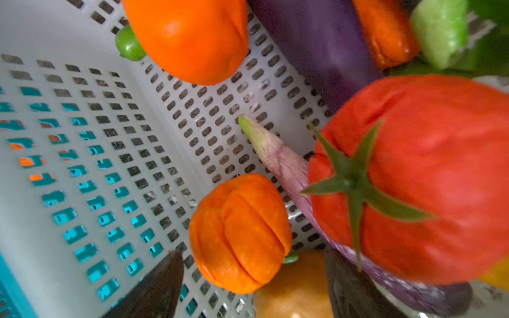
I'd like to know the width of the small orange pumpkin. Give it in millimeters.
Around 60 mm across.
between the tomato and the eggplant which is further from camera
The eggplant is deeper.
